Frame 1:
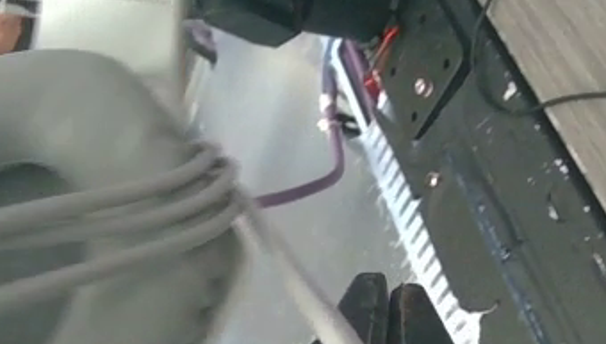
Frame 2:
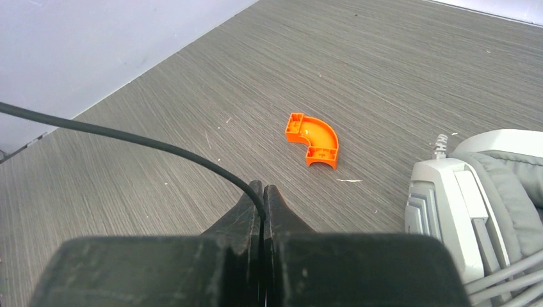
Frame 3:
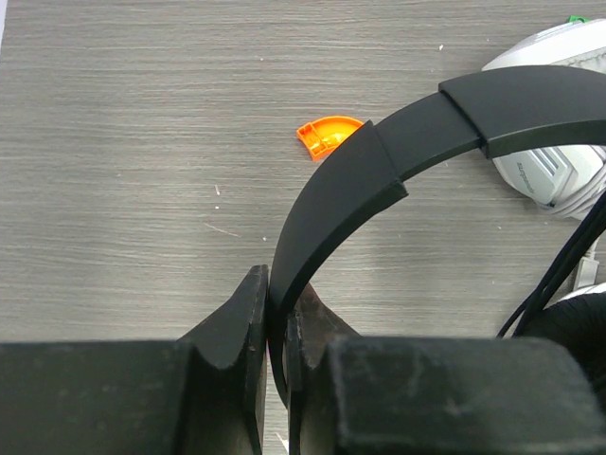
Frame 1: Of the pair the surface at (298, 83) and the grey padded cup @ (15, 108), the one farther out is the surface at (298, 83).
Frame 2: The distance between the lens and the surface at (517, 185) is 15.1 centimeters.
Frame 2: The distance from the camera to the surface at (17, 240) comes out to 35.4 centimeters.
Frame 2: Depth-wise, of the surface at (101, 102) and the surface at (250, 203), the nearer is the surface at (250, 203).
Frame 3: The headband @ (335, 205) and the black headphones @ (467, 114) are 3.3 centimeters apart.
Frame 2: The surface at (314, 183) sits 29.9 centimeters from the camera.
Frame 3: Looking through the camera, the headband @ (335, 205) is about 9.3 centimeters away.
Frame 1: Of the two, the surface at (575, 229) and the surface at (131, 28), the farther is the surface at (575, 229).
